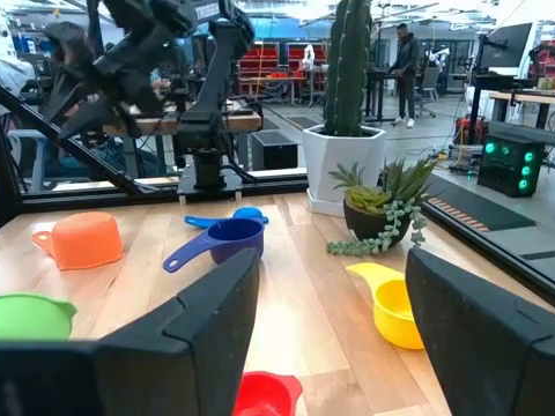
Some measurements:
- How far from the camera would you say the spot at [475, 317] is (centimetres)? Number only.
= 6.9
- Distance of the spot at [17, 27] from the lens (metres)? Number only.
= 3.964
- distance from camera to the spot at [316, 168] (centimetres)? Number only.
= 63.6
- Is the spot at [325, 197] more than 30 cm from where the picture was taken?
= yes
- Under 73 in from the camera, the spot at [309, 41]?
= no
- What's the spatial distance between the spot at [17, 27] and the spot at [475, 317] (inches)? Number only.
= 200.5
